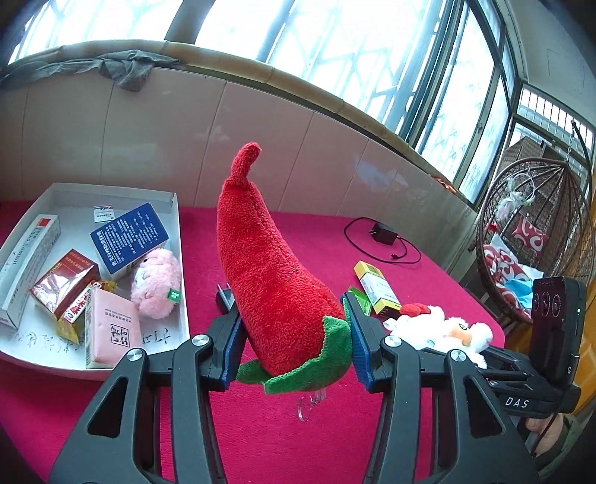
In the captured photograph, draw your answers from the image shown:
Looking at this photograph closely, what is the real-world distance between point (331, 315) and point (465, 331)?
0.470 ft

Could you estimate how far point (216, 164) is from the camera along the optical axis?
399 mm

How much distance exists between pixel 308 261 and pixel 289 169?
0.217 m

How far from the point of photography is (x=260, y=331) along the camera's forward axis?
0.088m

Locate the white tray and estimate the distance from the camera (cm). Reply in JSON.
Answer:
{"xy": [111, 193], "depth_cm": 28.8}

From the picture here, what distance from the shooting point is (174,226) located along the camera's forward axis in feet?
0.956

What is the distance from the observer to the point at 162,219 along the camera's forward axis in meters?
0.337

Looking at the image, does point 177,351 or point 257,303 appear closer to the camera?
point 177,351

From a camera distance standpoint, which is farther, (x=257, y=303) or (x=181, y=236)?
(x=181, y=236)

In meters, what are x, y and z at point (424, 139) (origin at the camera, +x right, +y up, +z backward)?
(0.640, 0.521, -0.927)

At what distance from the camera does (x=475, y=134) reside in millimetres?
1132

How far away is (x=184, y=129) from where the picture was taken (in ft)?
1.071

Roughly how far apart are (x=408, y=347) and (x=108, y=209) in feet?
1.213

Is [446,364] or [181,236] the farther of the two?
[181,236]

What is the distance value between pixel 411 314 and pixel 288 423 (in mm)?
150

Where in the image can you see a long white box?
(28, 260)

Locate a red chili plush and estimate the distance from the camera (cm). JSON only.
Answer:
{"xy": [268, 268], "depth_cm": 9.5}

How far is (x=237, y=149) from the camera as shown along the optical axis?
402mm

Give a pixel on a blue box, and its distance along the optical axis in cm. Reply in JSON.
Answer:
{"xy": [128, 234], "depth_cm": 19.1}

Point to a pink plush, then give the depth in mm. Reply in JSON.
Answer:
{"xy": [156, 283], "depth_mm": 181}

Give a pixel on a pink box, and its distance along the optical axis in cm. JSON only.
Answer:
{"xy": [111, 327], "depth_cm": 13.0}

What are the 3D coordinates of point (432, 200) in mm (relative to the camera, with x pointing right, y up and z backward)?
(672, 214, -971)

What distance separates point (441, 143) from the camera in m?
1.154
